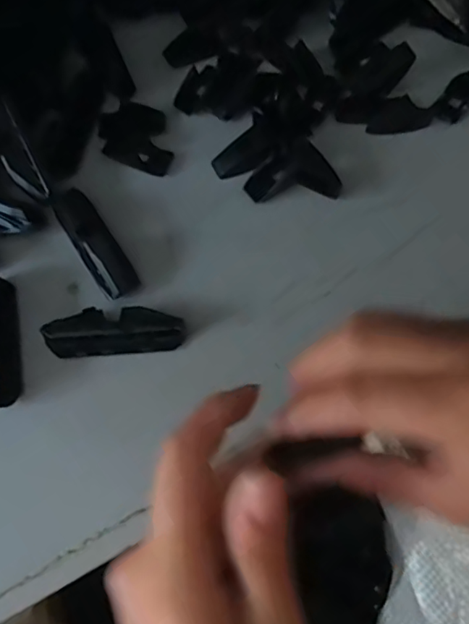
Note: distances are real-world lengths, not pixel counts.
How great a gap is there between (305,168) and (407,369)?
0.569 ft

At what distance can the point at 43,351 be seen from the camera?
11.66 inches

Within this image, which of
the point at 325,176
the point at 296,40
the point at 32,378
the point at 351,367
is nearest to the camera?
the point at 351,367

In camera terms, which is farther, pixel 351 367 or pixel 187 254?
pixel 187 254

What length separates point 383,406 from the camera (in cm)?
18.8

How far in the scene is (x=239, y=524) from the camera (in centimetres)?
17.6

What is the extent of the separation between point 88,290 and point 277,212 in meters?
0.118

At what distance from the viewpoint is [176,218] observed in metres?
0.324

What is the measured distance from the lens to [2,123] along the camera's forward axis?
30.9cm

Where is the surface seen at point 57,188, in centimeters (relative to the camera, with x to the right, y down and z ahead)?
(-10.5, -7.3, 32.3)

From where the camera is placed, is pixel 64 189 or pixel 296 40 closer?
pixel 64 189

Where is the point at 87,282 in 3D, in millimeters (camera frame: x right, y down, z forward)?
(-83, -17, 310)

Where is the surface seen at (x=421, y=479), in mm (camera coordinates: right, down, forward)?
(68, 60, 205)

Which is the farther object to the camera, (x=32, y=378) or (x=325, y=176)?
(x=325, y=176)

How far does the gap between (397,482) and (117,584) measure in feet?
0.345

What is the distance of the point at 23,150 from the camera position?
310mm

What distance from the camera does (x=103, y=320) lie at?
29.6cm

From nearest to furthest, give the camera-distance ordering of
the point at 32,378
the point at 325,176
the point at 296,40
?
the point at 32,378 → the point at 325,176 → the point at 296,40

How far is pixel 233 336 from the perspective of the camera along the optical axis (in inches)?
11.80

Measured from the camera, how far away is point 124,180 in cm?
33.2

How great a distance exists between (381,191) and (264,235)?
8.1 centimetres

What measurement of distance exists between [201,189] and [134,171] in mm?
43

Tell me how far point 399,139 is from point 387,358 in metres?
0.202
